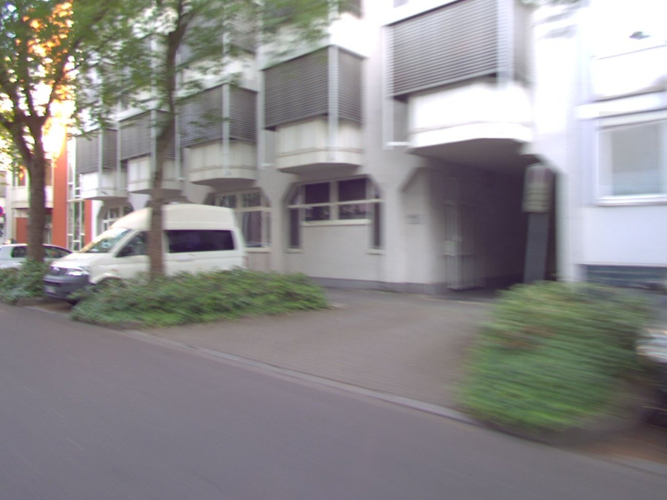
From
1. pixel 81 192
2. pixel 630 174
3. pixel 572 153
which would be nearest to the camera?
pixel 630 174

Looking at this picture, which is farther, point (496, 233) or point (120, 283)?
point (496, 233)

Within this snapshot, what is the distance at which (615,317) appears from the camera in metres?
5.64

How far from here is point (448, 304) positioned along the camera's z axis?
11.2m

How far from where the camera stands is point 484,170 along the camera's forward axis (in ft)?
49.1

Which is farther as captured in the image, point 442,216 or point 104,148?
point 104,148

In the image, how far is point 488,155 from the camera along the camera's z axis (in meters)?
12.4

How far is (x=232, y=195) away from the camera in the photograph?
1851 centimetres

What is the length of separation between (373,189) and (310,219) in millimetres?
3909

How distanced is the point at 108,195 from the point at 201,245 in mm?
10262

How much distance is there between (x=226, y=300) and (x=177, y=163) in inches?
471

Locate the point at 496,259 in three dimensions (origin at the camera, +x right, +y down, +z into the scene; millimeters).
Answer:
(5028, 291, 15512)

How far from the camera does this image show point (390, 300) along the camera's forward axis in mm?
11957

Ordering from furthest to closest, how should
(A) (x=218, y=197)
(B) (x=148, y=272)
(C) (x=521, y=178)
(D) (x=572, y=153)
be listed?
(A) (x=218, y=197) → (C) (x=521, y=178) → (B) (x=148, y=272) → (D) (x=572, y=153)

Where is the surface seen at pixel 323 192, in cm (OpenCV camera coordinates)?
(-30, -169, 1536)

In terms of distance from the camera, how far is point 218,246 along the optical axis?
1365 centimetres

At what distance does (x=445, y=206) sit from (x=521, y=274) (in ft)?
16.7

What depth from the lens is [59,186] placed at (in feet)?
98.6

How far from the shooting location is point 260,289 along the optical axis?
34.6 feet

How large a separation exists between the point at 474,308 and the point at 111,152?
18643 millimetres

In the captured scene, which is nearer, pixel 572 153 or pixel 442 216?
pixel 572 153

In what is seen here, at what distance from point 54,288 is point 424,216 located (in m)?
8.62

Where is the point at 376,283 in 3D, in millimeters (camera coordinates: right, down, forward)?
(1185, 898, 13929)
